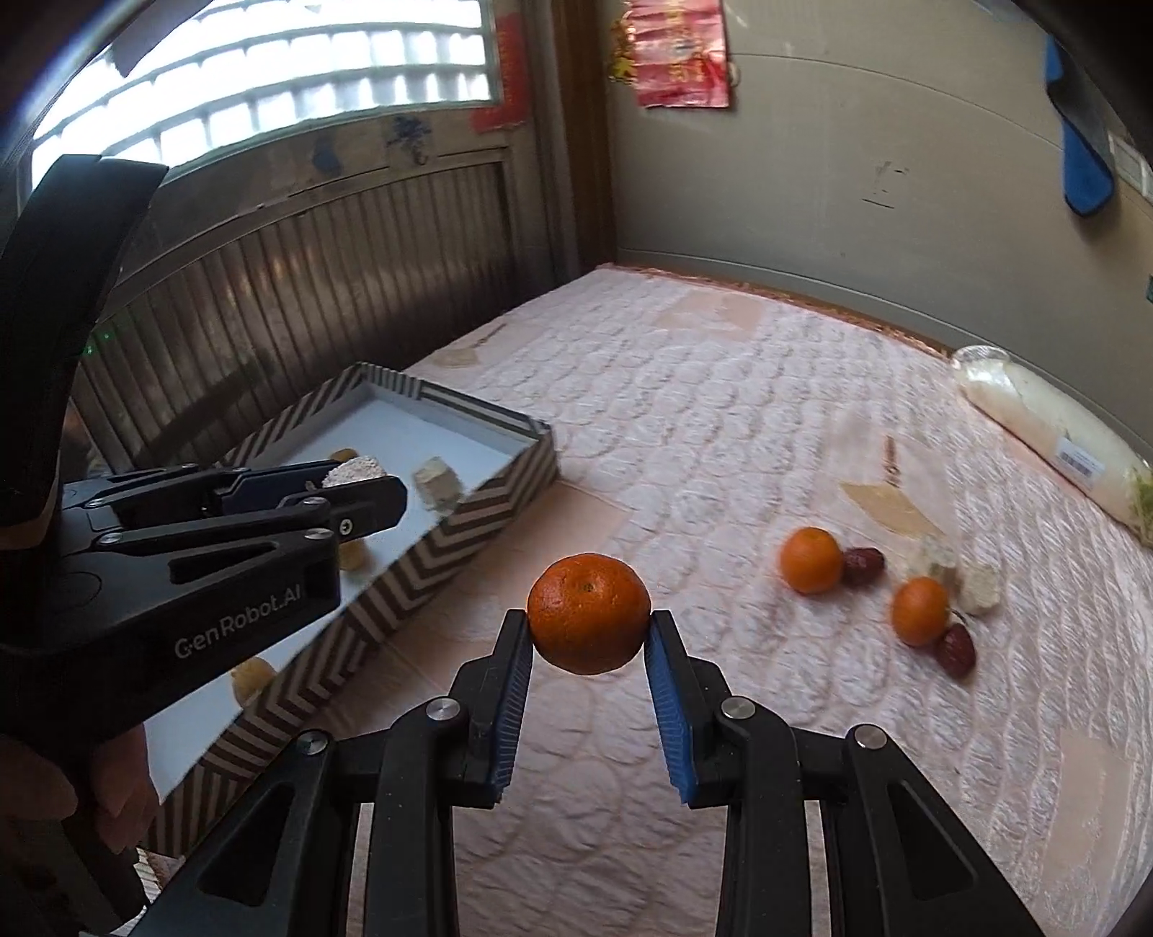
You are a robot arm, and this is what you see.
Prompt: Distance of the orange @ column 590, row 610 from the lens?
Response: 4.3 in.

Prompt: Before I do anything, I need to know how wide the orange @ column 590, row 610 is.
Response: 1.3 in.

